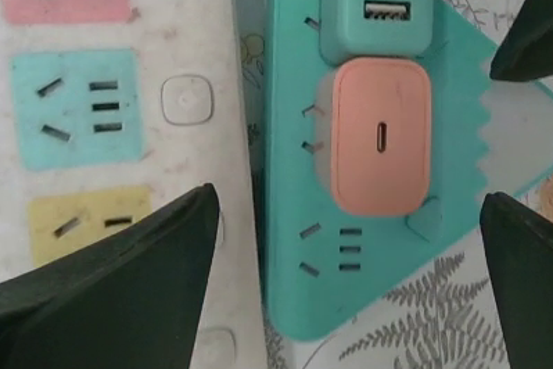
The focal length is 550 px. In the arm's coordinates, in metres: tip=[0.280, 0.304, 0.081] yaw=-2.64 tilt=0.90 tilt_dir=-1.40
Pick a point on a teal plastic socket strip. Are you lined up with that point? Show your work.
Teal plastic socket strip: pixel (334, 260)
Spot straight below the gripper: (348, 202)
Error right in the picture ≈ 0.011 m, ignoring height (the point only appears left of the landing spot because of the viewpoint)
Error up in the picture ≈ -0.026 m
Picture right, in the arm's axes = (cos(yaw), sin(yaw)) = (cos(-2.64), sin(-2.64)) = (-0.877, -0.481)
Picture up, in the arm's axes = (-sin(yaw), cos(yaw)) = (0.481, -0.877)
Move = error right * picture right + error up * picture up = 0.011 * (-0.877, -0.481) + (-0.026) * (0.481, -0.877) = (-0.022, 0.018) m
Goal = tip + move = (0.280, 0.304) + (-0.022, 0.018) = (0.258, 0.322) m
Length of the move = sqrt((-0.022)^2 + 0.018^2) = 0.028 m
Lined up (within 0.02 m)? 0.028 >= 0.02, so no
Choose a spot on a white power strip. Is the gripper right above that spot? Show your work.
White power strip: pixel (135, 92)
Spot straight below the gripper: (348, 202)
Error right in the picture ≈ -0.054 m
Error up in the picture ≈ 0.031 m
Picture right, in the arm's axes = (cos(yaw), sin(yaw)) = (cos(-2.64), sin(-2.64)) = (-0.877, -0.481)
Picture up, in the arm's axes = (-sin(yaw), cos(yaw)) = (0.481, -0.877)
Move = error right * picture right + error up * picture up = -0.054 * (-0.877, -0.481) + 0.031 * (0.481, -0.877) = (0.062, -0.001) m
Goal = tip + move = (0.280, 0.304) + (0.062, -0.001) = (0.342, 0.303) m
Length of the move = sqrt(0.062^2 + (-0.001)^2) = 0.062 m
Lined up (within 0.02 m)? 0.062 >= 0.02, so no
